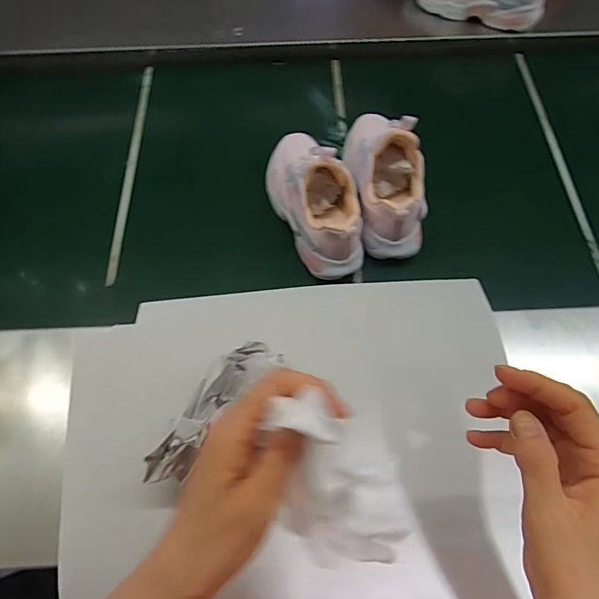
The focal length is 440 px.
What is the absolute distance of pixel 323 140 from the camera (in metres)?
0.656

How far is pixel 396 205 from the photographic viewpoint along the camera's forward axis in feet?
1.639

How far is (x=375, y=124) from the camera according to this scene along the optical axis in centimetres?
57.6

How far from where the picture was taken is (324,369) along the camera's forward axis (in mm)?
415

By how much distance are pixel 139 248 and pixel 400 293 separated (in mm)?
398

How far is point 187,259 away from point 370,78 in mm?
463

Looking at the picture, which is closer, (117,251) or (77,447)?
(77,447)

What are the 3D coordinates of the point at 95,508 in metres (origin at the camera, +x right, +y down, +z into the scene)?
(-0.170, 0.174, 0.368)

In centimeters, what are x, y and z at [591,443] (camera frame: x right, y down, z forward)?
(15.4, 7.6, 23.3)

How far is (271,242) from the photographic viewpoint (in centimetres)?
67.7

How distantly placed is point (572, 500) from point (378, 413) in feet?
0.582

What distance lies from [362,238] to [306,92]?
0.979 ft

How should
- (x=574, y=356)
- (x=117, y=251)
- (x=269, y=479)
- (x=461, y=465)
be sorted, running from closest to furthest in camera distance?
(x=269, y=479)
(x=461, y=465)
(x=574, y=356)
(x=117, y=251)

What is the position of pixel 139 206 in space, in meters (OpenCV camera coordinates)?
(-0.229, -0.133, 0.632)

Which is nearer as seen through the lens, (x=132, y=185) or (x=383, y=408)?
(x=383, y=408)

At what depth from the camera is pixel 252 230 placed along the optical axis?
0.676 metres

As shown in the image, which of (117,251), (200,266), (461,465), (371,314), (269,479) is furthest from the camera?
(200,266)

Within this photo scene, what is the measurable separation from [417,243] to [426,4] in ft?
1.504

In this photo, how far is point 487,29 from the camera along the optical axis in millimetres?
733

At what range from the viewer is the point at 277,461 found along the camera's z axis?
0.228 meters

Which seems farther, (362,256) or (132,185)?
(132,185)

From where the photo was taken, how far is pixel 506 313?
510 millimetres

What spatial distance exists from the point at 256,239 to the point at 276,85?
0.827 ft
